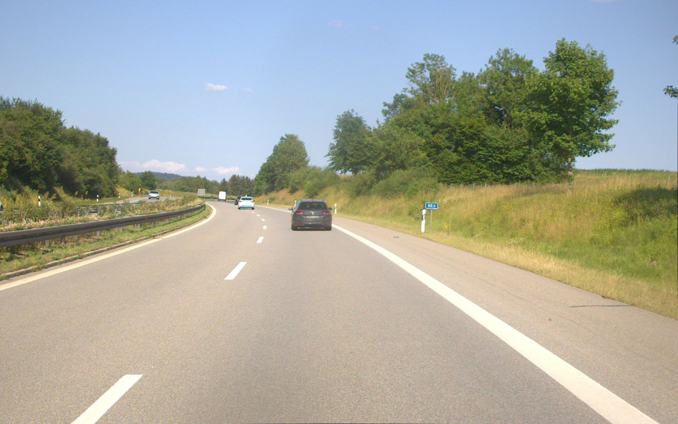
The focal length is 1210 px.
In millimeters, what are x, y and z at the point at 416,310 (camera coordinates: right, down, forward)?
(1100, 1406, 16773)

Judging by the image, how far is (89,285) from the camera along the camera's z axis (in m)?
21.4

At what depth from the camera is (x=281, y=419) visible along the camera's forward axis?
27.4ft

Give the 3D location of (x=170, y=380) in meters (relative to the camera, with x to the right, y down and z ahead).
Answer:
(-1.41, 1.45, 10.24)

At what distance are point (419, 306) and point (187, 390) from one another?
783 centimetres

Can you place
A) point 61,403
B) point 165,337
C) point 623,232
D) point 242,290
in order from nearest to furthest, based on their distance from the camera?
point 61,403 < point 165,337 < point 242,290 < point 623,232

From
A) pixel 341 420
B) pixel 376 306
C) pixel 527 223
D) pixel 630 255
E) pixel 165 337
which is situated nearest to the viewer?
pixel 341 420

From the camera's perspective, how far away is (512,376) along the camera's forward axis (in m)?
10.5

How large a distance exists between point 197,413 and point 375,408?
1308 mm

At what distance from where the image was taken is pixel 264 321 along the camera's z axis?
15135 millimetres

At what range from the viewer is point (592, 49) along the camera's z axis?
59.1 m

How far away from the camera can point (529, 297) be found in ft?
61.7

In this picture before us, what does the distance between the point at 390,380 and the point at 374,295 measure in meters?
8.94

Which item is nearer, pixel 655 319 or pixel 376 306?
pixel 655 319

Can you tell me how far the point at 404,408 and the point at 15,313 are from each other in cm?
875

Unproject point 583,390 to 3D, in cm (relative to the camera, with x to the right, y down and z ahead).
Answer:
(198, 146, 974)

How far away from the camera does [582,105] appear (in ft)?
190

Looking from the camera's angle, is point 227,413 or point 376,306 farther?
point 376,306

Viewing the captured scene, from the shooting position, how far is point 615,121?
5886 cm

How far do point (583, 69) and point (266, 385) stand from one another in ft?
166

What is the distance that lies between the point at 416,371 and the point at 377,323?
13.7 feet

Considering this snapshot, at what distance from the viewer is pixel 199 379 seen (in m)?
10.3

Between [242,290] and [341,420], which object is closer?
[341,420]
